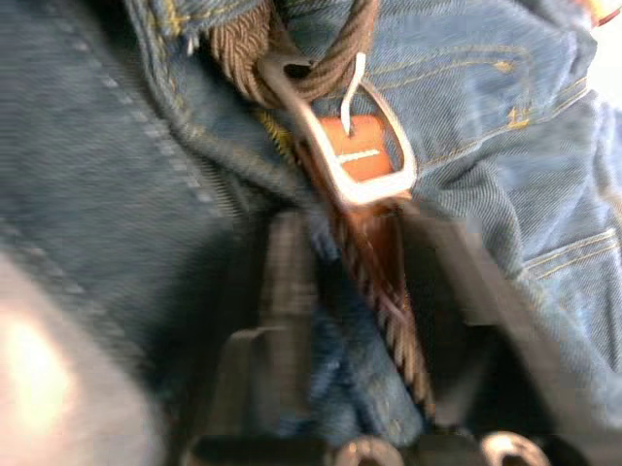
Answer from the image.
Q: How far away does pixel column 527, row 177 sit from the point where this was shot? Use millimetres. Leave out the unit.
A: 169
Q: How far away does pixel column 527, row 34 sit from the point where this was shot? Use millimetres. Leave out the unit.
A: 174
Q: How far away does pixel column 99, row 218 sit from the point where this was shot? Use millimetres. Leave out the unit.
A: 80
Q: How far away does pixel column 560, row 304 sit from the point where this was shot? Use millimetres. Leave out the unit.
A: 163
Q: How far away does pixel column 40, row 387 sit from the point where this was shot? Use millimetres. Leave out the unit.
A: 71
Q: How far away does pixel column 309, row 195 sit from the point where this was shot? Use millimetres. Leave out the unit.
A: 95
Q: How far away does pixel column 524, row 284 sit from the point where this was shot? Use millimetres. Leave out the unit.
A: 143
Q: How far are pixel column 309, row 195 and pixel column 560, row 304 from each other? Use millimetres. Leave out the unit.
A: 135
